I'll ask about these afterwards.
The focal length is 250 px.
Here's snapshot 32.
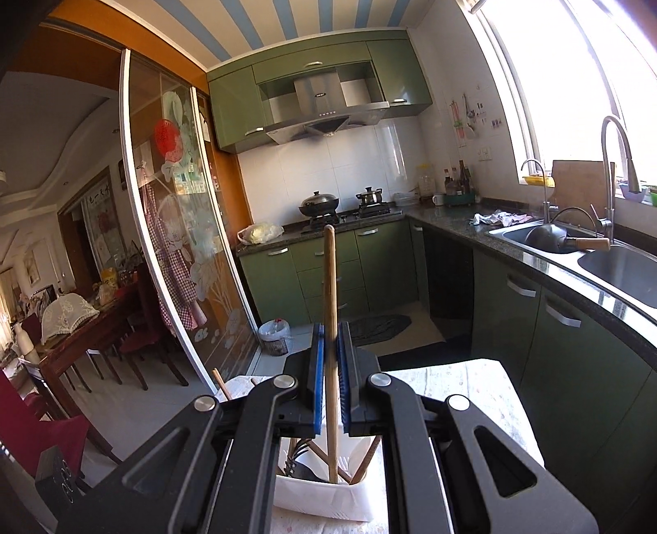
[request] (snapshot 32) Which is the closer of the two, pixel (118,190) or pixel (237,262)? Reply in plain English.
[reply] Pixel (237,262) is in front.
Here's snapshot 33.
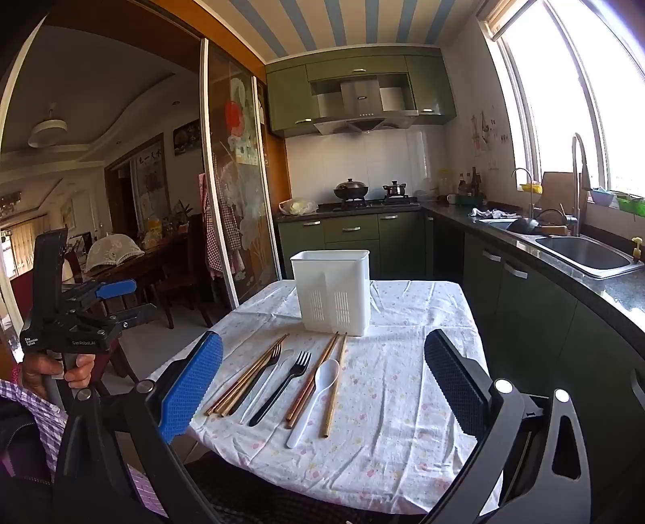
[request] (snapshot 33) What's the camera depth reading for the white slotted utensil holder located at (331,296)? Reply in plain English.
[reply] Roughly 0.46 meters from the viewpoint.
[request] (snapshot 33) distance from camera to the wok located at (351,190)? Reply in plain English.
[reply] Depth: 2.13 meters.
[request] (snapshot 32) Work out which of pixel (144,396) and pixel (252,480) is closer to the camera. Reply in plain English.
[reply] Pretty sure it's pixel (252,480).
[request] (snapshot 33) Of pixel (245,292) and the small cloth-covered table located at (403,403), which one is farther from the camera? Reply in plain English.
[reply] Pixel (245,292) is more distant.
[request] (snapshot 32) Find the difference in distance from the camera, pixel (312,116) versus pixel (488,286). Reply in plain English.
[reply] Pixel (312,116) is farther by 0.81 meters.
